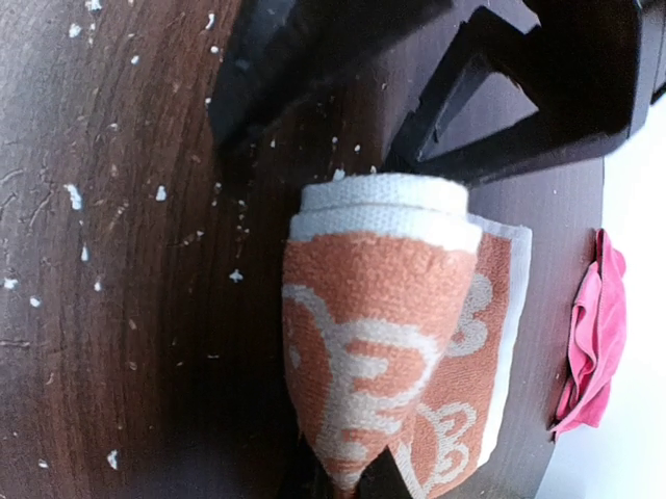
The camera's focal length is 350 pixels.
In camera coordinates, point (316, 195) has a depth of 8.2 centimeters.
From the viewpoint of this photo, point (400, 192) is 7.0 centimeters away.
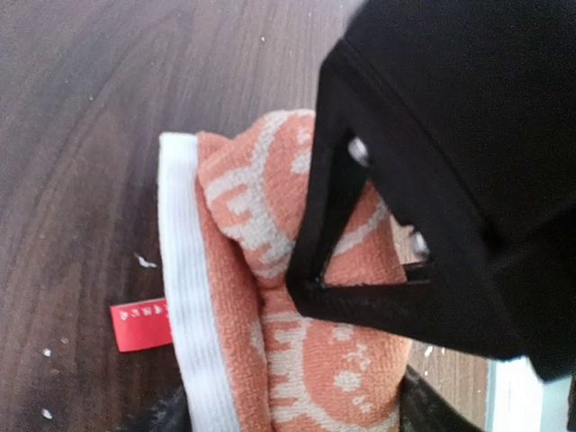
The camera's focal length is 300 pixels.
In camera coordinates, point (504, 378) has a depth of 20.3 centimeters.
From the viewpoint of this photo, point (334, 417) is 7.4 centimeters away.
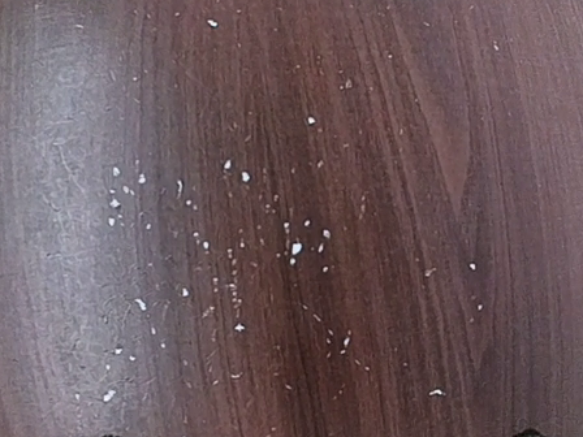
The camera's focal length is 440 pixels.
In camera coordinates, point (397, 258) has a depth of 20.7 centimeters.
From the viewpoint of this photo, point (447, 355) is 20.5 centimeters away.
